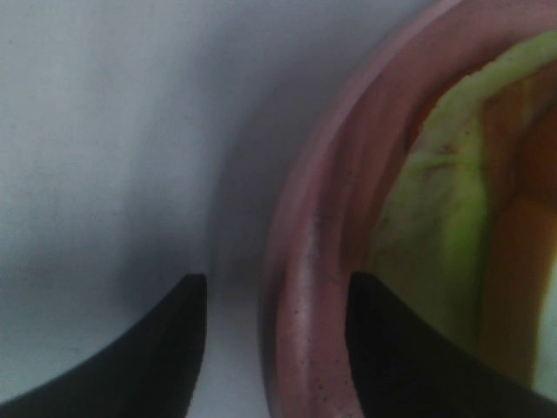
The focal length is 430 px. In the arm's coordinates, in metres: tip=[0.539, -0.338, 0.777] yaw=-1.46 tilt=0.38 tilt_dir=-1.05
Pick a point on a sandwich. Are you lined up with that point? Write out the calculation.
Sandwich: pixel (452, 226)
Spot straight below the gripper: (257, 278)
Error right in the picture ≈ 0.053 m
Error up in the picture ≈ 0.018 m
Picture right, in the arm's axes = (cos(yaw), sin(yaw)) = (cos(-1.46), sin(-1.46)) = (0.111, -0.994)
Picture up, in the arm's axes = (-sin(yaw), cos(yaw)) = (0.994, 0.111)
Move = error right × picture right + error up × picture up = 0.053 × (0.111, -0.994) + 0.018 × (0.994, 0.111) = (0.024, -0.051) m
Goal = tip + move = (0.539, -0.338) + (0.024, -0.051) = (0.563, -0.389) m
Distance to move = √(0.024² + (-0.051)²) = 0.056 m
Lined up (within 0.02 m)? 0.056 ≥ 0.02, so no
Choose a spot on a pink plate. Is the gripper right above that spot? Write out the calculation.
Pink plate: pixel (313, 262)
Spot straight below the gripper: (257, 278)
Error right in the picture ≈ 0.016 m
Error up in the picture ≈ 0.006 m
Picture right, in the arm's axes = (cos(yaw), sin(yaw)) = (cos(-1.46), sin(-1.46)) = (0.111, -0.994)
Picture up, in the arm's axes = (-sin(yaw), cos(yaw)) = (0.994, 0.111)
Move = error right × picture right + error up × picture up = 0.016 × (0.111, -0.994) + 0.006 × (0.994, 0.111) = (0.008, -0.015) m
Goal = tip + move = (0.539, -0.338) + (0.008, -0.015) = (0.547, -0.353) m
Distance to move = √(0.008² + (-0.015)²) = 0.017 m
Lined up (within 0.02 m)? 0.017 < 0.02, so yes
